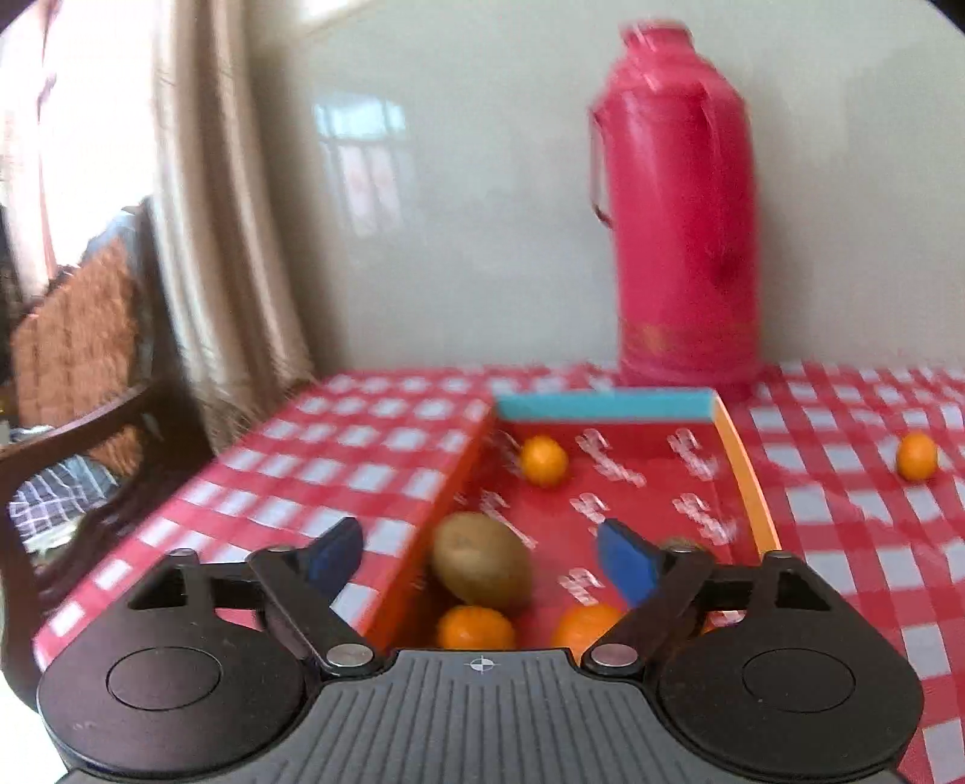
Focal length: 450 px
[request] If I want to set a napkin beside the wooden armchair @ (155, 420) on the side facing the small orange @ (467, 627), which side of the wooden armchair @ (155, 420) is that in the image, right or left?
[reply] Right.
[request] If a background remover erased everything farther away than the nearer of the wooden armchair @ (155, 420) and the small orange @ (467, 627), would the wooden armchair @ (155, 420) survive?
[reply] No.
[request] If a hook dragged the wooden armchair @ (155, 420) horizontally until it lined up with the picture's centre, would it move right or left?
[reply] Right.
